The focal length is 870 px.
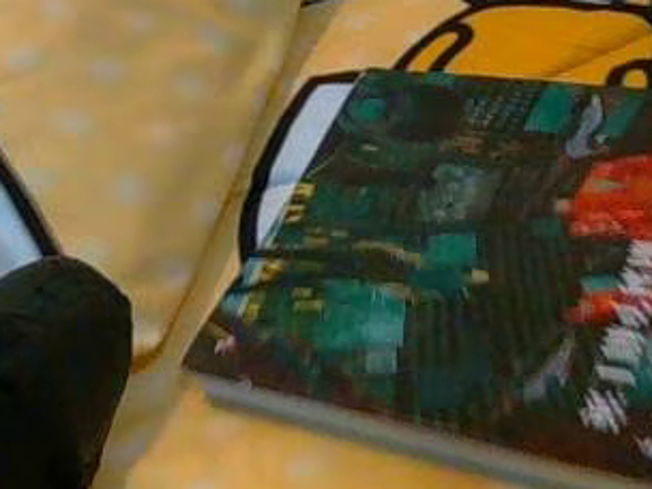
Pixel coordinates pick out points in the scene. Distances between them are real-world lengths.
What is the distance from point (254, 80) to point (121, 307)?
0.736 ft

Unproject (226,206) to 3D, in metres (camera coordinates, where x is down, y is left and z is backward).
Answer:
(-0.013, 0.034, -0.295)

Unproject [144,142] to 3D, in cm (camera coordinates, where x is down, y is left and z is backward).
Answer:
(-3.3, 5.9, -28.1)

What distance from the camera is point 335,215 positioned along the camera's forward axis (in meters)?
0.272

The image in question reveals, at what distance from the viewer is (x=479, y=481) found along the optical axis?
0.207 m

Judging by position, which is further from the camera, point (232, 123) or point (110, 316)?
point (232, 123)

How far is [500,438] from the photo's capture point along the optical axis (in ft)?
0.667

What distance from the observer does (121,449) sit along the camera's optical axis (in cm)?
23.7

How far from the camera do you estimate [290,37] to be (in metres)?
0.337

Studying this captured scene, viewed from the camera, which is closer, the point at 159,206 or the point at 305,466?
the point at 305,466

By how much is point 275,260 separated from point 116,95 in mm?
80

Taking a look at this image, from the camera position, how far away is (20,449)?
0.242 ft

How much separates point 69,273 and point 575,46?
25.8 cm

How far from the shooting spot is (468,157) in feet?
0.914

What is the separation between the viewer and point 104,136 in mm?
277

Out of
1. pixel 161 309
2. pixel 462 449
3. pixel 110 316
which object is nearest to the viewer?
pixel 110 316

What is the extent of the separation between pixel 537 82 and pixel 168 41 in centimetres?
12.9

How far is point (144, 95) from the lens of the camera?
291 millimetres

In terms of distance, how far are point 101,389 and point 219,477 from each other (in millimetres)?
140

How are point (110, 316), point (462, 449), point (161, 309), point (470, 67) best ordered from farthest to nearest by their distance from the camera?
point (470, 67) > point (161, 309) > point (462, 449) > point (110, 316)

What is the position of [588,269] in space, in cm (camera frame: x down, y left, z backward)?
(0.7, -7.1, -23.3)

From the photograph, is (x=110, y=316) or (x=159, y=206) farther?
(x=159, y=206)

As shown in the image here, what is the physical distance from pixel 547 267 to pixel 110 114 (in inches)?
5.76
